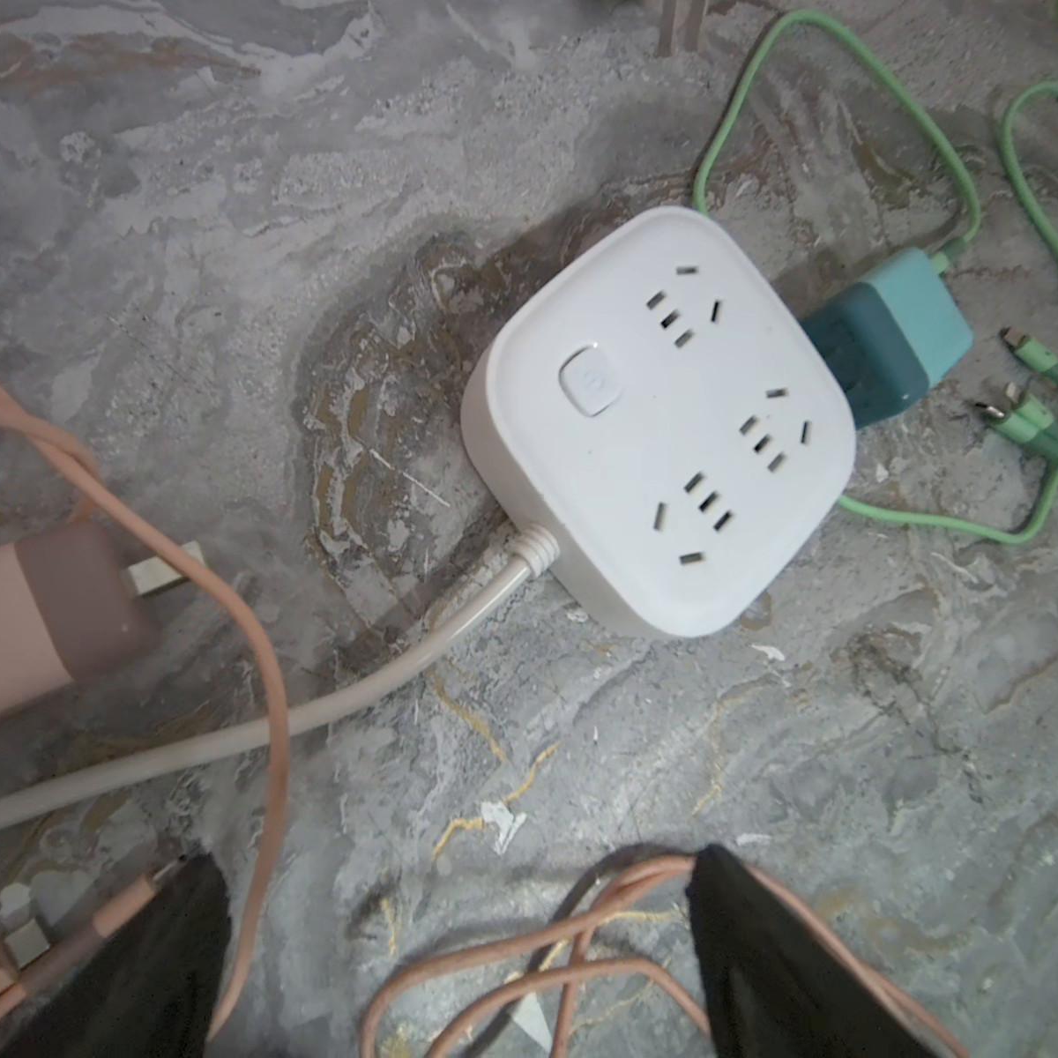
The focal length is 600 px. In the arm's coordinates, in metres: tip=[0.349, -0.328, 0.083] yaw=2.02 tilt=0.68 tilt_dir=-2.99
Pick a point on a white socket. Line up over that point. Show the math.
White socket: at (661, 421)
Going straight down, the gripper lands at: (393, 789)
Error right in the picture ≈ 0.066 m
Error up in the picture ≈ 0.091 m
Picture right, in the arm's axes = (cos(yaw), sin(yaw)) = (cos(2.02), sin(2.02)) = (-0.434, 0.901)
Picture up, in the arm's axes = (-sin(yaw), cos(yaw)) = (-0.901, -0.434)
Move = error right × picture right + error up × picture up = 0.066 × (-0.434, 0.901) + 0.091 × (-0.901, -0.434) = (-0.111, 0.020) m
New position = tip + move = (0.349, -0.328) + (-0.111, 0.020) = (0.238, -0.308) m
Distance to move = √((-0.111)² + 0.020²) = 0.113 m
Lined up before moving (within 0.02 m)? 0.113 ≥ 0.02, so no
